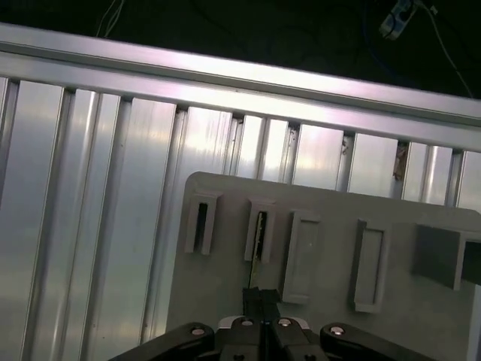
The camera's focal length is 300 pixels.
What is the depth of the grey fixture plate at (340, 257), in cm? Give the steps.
True size ≈ 20.6 cm
Edge pixels: (177, 250), (473, 286)
Size in pixels = √((473 − 177)² + (286 − 250)²) = 298 px
Distance from the camera = focal length × true size ÷ size in pixels = 300 × 20.6 ÷ 298 = 20.7 cm
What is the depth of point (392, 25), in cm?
104.4
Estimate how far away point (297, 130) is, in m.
0.213
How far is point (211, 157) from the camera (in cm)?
20.9
